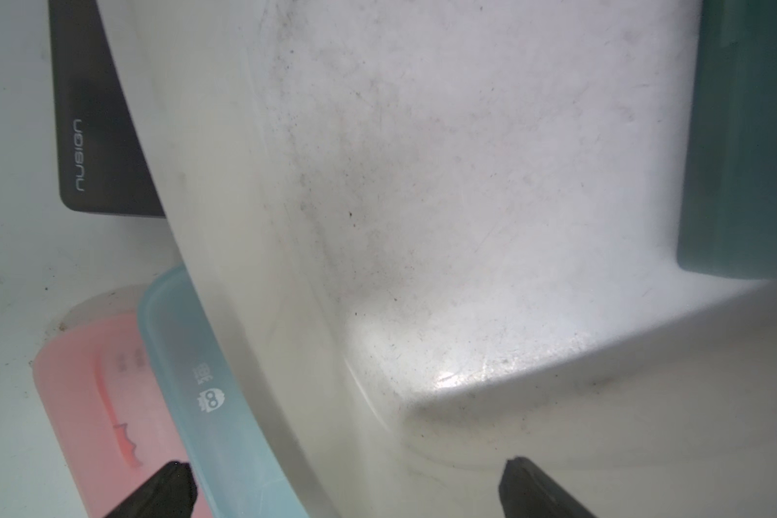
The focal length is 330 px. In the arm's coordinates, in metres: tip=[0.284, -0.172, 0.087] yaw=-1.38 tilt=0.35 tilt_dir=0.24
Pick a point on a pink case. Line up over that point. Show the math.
Pink case: pixel (92, 373)
Going straight down, the gripper lands at: (353, 378)
Gap right in the image ≈ -0.131 m
Gap up in the image ≈ 0.003 m
Image right, in the arm's axes = (cos(yaw), sin(yaw)) = (cos(-1.38), sin(-1.38)) = (0.190, -0.982)
Image up, in the arm's axes = (-sin(yaw), cos(yaw)) = (0.982, 0.190)
Move = gap right × image right + gap up × image up = -0.131 × (0.190, -0.982) + 0.003 × (0.982, 0.190) = (-0.022, 0.129) m
Goal = tip + move = (0.284, -0.172) + (-0.022, 0.129) = (0.262, -0.043) m
Distance to move = √((-0.022)² + 0.129²) = 0.131 m
Already lined up (within 0.02 m)? 0.131 ≥ 0.02, so no
